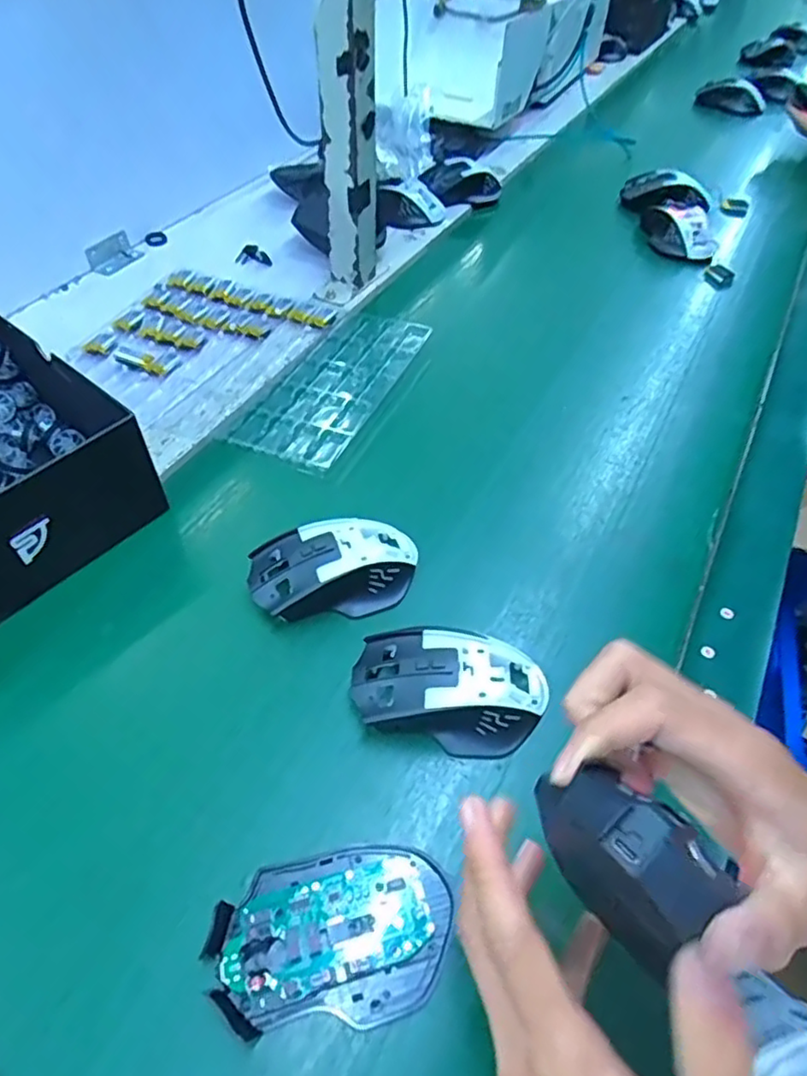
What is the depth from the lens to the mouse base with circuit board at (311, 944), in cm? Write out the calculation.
Edges: (204, 944), (448, 944)
Real span across the line of sight ~ 11.8 cm
Span in the image = 448 - 204 = 244 px
Focal length ~ 650 px
Distance = focal length * real span / span in the image = 650 * 11.8 / 244 = 31.4 cm
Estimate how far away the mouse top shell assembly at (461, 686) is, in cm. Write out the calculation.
Edges: (358, 657), (539, 721)
Real span across the line of sight ~ 11.4 cm
Span in the image = sqrt((539 - 358)**2 + (721 - 657)**2) = 192 px
Distance = focal length * real span / span in the image = 650 * 11.4 / 192 = 38.6 cm
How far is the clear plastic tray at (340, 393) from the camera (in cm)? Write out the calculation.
Edges: (407, 321), (272, 456)
Real span across the line of sight ~ 17.5 cm
Span in the image = sqrt((407 - 272)**2 + (456 - 321)**2) = 191 px
Distance = focal length * real span / span in the image = 650 * 17.5 / 191 = 59.6 cm
